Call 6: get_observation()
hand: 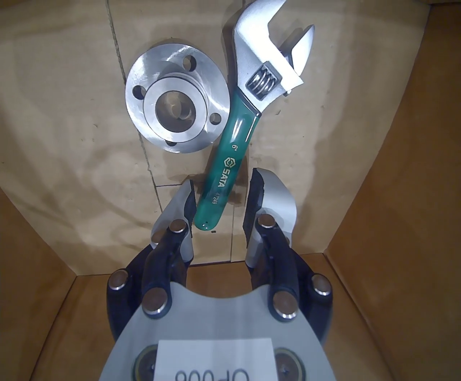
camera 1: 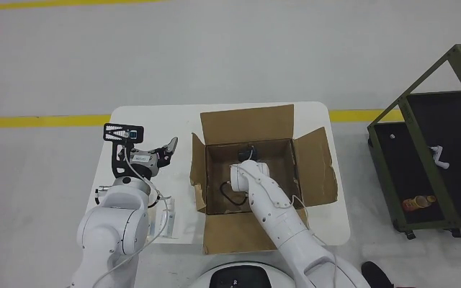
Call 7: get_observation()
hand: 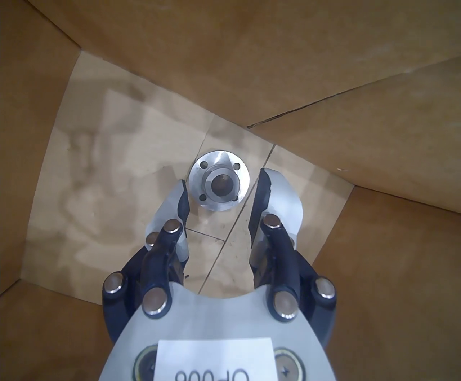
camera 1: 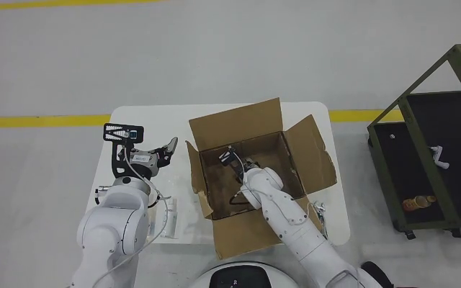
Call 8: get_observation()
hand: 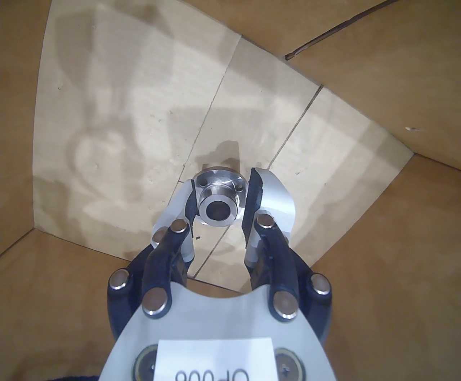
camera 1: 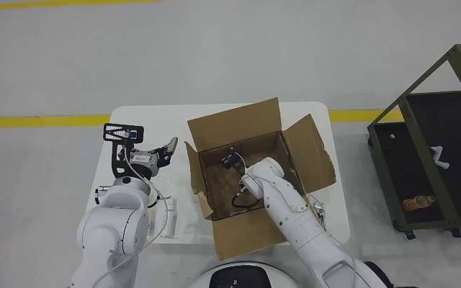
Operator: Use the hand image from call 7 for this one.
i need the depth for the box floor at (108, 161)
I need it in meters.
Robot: 0.14 meters
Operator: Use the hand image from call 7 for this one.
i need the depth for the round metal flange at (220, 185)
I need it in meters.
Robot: 0.15 meters
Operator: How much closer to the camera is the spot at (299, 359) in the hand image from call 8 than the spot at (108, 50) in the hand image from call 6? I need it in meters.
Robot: 0.03 meters
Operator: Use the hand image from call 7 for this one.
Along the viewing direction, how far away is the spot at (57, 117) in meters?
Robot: 0.13 meters
